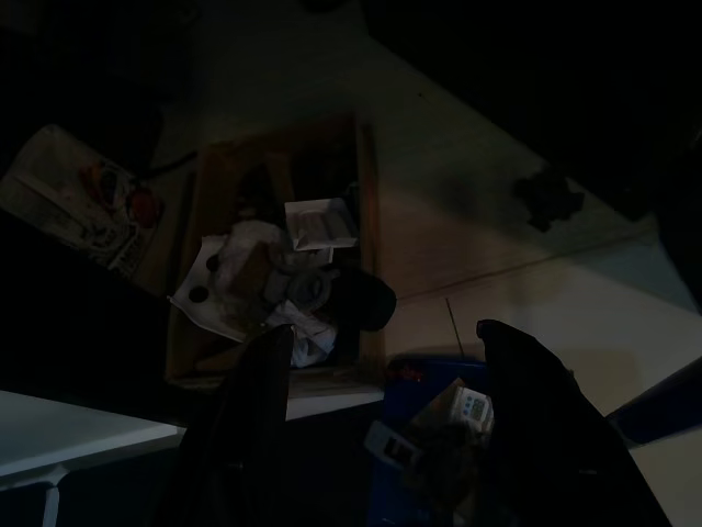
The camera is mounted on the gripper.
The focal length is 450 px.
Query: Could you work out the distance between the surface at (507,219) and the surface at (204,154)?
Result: 0.538 m
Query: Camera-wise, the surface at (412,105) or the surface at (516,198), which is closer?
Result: the surface at (516,198)
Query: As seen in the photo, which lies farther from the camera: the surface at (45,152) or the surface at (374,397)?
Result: the surface at (45,152)
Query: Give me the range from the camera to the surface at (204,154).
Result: 0.802 m
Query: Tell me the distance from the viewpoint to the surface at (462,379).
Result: 0.637 m
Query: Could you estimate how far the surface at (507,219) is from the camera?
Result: 0.750 m
